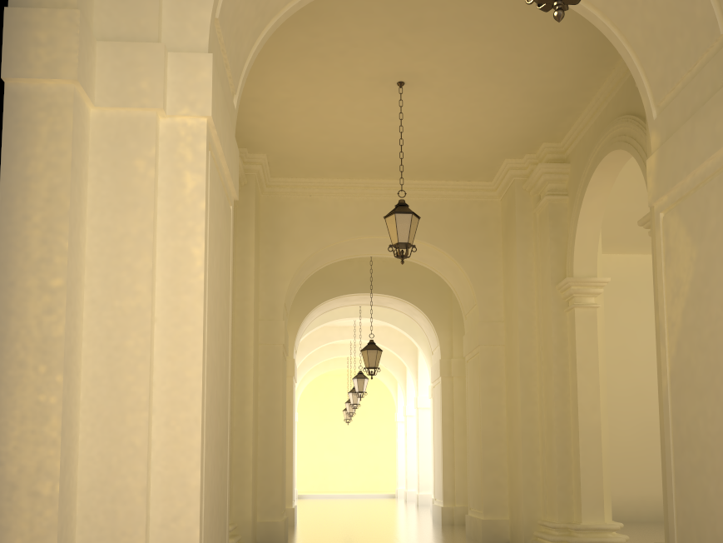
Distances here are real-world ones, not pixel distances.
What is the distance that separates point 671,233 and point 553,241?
19.5ft

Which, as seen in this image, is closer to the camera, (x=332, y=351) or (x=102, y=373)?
(x=102, y=373)

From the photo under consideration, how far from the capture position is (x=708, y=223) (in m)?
5.52

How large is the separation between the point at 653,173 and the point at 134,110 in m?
4.25

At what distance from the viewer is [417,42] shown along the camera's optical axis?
9.66m

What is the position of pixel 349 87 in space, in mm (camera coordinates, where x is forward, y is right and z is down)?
(10710, -159, -2506)

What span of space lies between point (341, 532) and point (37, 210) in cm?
1196

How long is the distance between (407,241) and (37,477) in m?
6.61

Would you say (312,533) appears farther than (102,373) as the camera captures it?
Yes

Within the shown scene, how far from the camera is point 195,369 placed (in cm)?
450

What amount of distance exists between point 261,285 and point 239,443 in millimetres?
3072

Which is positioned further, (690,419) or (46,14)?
(690,419)

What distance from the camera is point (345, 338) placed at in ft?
88.4

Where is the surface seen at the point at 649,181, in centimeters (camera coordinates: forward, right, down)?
(651, 249, -77)

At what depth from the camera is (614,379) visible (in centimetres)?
1782

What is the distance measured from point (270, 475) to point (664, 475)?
744 cm

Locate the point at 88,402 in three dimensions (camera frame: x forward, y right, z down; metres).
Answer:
(4.31, -1.64, 0.78)

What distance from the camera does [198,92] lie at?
4.94 meters

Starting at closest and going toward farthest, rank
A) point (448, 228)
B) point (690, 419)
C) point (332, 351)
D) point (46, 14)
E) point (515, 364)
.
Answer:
point (46, 14) < point (690, 419) < point (515, 364) < point (448, 228) < point (332, 351)

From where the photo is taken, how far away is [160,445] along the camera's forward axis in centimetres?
436

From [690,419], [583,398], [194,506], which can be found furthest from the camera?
[583,398]

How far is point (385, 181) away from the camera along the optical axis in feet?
45.3

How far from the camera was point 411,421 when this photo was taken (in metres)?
30.0
